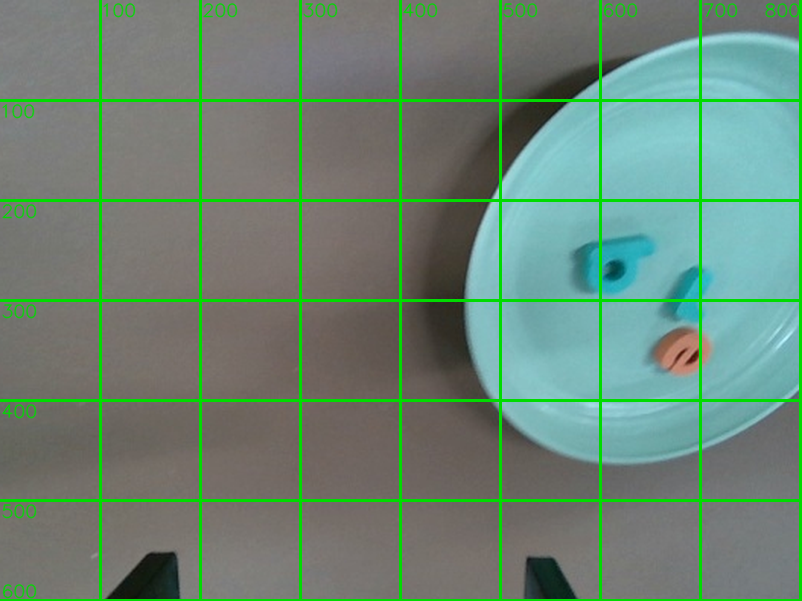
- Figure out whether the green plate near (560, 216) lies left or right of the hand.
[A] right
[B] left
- [A] right
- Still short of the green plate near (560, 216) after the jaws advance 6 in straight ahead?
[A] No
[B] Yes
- [A] No
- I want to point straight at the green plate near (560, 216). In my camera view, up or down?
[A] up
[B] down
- [A] up
